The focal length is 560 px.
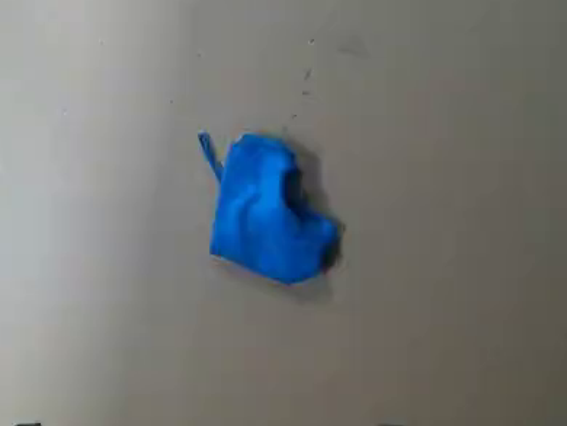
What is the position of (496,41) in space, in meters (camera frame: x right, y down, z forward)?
(0.227, -0.183, 0.623)

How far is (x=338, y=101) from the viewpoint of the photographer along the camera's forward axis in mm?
615

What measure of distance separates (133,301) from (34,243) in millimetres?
126

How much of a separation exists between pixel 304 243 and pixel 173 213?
0.15 meters

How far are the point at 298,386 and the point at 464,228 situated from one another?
25.5 centimetres

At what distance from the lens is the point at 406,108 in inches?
24.47

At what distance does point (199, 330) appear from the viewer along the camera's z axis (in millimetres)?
622

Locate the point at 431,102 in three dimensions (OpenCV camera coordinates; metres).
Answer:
(0.158, -0.119, 0.623)

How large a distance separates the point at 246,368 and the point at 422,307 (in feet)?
0.69

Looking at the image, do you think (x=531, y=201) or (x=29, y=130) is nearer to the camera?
(x=29, y=130)

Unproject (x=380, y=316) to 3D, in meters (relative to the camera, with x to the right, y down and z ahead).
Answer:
(0.108, 0.116, 0.636)

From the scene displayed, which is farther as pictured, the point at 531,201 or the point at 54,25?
the point at 531,201

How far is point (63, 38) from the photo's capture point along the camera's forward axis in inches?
23.19

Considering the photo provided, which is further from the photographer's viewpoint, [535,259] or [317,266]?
[535,259]

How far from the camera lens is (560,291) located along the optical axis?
64.9 cm

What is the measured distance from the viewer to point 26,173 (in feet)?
1.96

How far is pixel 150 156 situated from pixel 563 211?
1.505 feet

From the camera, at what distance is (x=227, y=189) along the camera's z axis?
58.6 centimetres

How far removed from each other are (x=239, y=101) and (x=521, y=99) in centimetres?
30.5

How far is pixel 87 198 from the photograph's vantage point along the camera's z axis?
1.977 ft

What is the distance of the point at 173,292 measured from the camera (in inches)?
24.28
